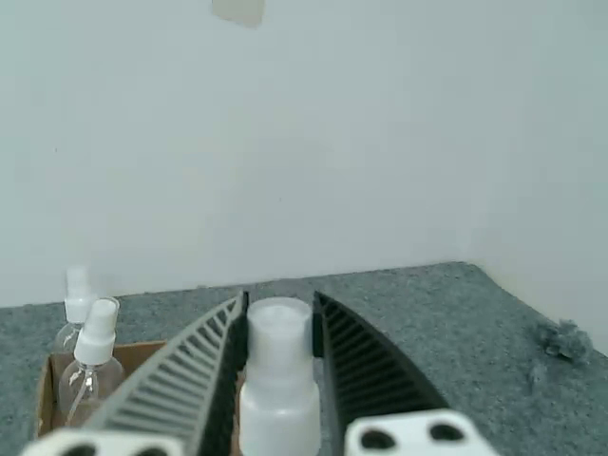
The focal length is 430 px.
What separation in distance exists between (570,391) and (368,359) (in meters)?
0.576

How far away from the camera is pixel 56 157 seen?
428 mm

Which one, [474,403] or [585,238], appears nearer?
[474,403]

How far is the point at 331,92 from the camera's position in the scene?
547 mm

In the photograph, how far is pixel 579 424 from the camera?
0.491 meters

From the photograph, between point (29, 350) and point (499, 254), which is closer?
point (29, 350)

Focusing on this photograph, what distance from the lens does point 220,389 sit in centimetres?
9.2

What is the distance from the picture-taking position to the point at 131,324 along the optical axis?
1.580 feet

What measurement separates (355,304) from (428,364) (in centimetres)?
13.2

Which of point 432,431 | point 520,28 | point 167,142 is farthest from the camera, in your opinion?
point 520,28

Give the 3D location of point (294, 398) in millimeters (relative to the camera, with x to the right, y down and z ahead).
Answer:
(-3, 53, 136)

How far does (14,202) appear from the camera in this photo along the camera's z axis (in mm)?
427

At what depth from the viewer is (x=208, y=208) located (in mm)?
534

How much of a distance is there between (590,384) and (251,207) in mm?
506

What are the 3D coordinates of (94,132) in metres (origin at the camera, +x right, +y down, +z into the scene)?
(-0.210, -0.098, 0.435)

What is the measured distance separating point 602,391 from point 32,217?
0.715 meters

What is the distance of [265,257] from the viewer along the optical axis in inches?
24.07

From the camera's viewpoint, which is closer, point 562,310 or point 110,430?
point 110,430

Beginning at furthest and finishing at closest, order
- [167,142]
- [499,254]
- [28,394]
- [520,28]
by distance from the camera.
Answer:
[499,254]
[520,28]
[167,142]
[28,394]

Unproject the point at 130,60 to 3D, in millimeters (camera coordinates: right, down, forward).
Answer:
(-169, -166, 423)

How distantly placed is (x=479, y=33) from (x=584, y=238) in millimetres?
351

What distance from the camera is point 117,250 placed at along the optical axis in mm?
500

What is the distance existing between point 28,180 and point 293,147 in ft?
0.971
